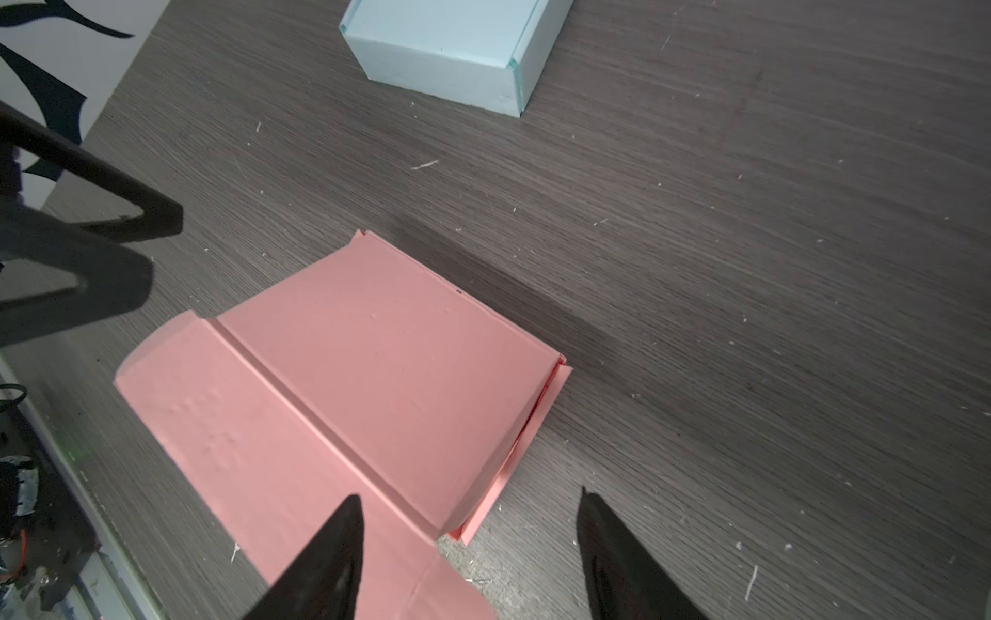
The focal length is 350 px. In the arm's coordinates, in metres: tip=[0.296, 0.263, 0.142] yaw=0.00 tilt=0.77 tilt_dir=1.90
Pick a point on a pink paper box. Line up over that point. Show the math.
Pink paper box: pixel (363, 384)
Spot straight below the gripper: (531, 454)
Error right in the picture ≈ -0.061 m
Error up in the picture ≈ 0.036 m
Picture right, in the arm's axes = (cos(yaw), sin(yaw)) = (cos(0.00), sin(0.00)) = (1.000, 0.000)
Picture up, in the arm's axes = (-sin(yaw), cos(yaw)) = (0.000, 1.000)
Move = error right * picture right + error up * picture up = -0.061 * (1.000, 0.000) + 0.036 * (0.000, 1.000) = (-0.061, 0.036) m
Goal = tip + move = (0.296, 0.263) + (-0.061, 0.036) = (0.235, 0.299) m
Distance to move = sqrt((-0.061)^2 + 0.036^2) = 0.071 m
Already lined up (within 0.02 m)? 0.071 >= 0.02, so no
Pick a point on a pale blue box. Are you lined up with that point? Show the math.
Pale blue box: pixel (459, 50)
Spot straight below the gripper: (531, 454)
Error right in the picture ≈ -0.029 m
Error up in the picture ≈ 0.244 m
Picture right, in the arm's axes = (cos(yaw), sin(yaw)) = (cos(0.00), sin(0.00)) = (1.000, 0.000)
Picture up, in the arm's axes = (-sin(yaw), cos(yaw)) = (0.000, 1.000)
Move = error right * picture right + error up * picture up = -0.029 * (1.000, 0.000) + 0.244 * (0.000, 1.000) = (-0.029, 0.244) m
Goal = tip + move = (0.296, 0.263) + (-0.029, 0.244) = (0.267, 0.507) m
Distance to move = sqrt((-0.029)^2 + 0.244^2) = 0.246 m
Lined up (within 0.02 m)? 0.246 >= 0.02, so no
